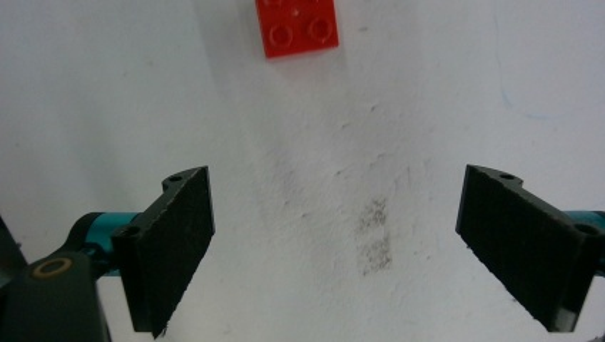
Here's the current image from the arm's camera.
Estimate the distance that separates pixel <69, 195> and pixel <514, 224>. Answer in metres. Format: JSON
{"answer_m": 0.215}

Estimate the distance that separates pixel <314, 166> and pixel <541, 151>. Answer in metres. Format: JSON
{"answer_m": 0.151}

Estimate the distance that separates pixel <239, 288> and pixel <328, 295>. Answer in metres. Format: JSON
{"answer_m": 0.060}

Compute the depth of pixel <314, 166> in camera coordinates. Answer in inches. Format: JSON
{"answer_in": 7.4}

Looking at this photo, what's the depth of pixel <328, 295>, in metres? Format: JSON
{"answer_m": 0.210}

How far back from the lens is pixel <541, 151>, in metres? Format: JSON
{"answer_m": 0.202}

